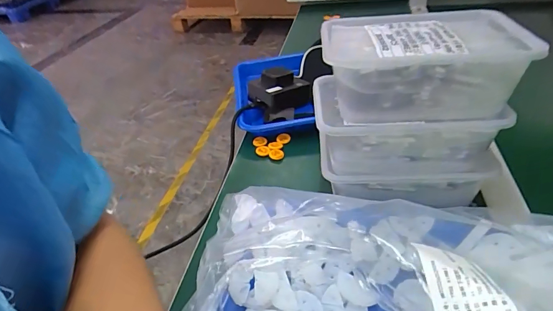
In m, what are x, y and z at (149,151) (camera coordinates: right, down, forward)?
(-0.581, -0.019, 1.717)

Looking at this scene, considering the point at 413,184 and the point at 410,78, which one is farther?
the point at 413,184

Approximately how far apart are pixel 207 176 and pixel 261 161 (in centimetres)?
104.4

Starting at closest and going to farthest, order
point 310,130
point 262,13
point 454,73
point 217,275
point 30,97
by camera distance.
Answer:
point 30,97 < point 217,275 < point 454,73 < point 310,130 < point 262,13

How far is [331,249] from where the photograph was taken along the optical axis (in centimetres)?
34.3

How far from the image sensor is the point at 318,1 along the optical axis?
1041 millimetres

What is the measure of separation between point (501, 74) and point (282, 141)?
0.965 ft

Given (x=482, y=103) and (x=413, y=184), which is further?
(x=413, y=184)

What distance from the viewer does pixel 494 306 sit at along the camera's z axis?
0.196 metres

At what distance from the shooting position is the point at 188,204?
1410 mm

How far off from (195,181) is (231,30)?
5.412 ft

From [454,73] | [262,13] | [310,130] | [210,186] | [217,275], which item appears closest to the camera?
[217,275]

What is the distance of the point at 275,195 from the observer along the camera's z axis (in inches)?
14.69

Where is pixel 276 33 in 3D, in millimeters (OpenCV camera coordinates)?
(2, -863, 2641)

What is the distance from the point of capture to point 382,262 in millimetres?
333

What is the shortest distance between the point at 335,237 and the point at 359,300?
0.194 feet

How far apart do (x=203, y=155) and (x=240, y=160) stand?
3.893 feet

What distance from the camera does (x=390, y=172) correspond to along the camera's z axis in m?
0.360

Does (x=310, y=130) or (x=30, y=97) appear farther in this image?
(x=310, y=130)

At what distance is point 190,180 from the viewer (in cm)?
152.3

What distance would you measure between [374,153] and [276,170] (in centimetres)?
16.9

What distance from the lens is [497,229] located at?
31.8 centimetres

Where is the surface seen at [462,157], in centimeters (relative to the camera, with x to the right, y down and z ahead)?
(17.1, 0.2, 34.5)
